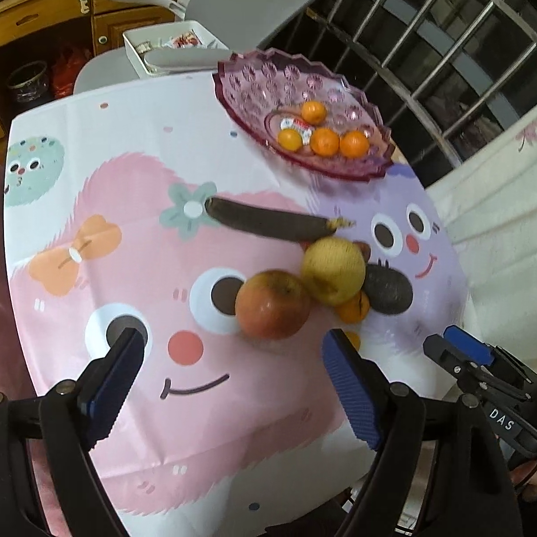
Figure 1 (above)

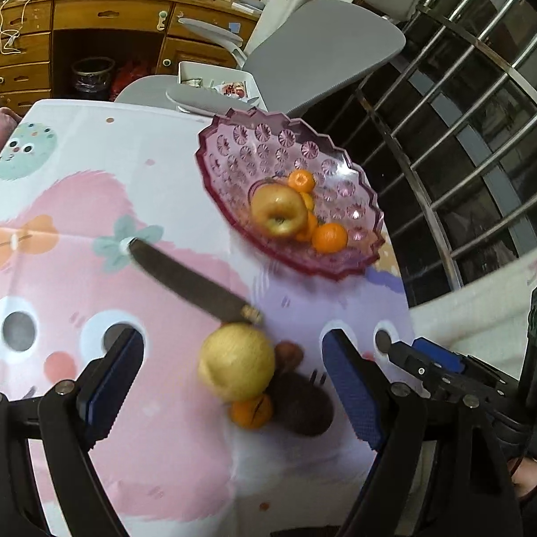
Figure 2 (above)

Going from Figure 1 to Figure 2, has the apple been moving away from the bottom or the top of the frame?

The bottom.

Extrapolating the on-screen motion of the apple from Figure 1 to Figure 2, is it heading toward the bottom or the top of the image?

The top.

